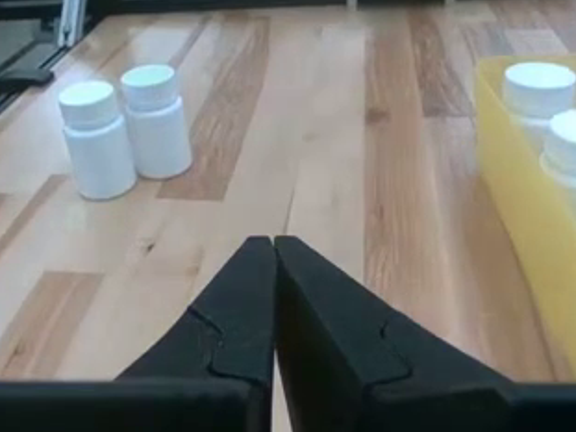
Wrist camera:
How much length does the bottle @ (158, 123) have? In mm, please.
Somewhere around 76 mm.
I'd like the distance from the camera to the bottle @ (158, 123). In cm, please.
Looks like 39.2 cm.
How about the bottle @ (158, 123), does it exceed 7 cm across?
no
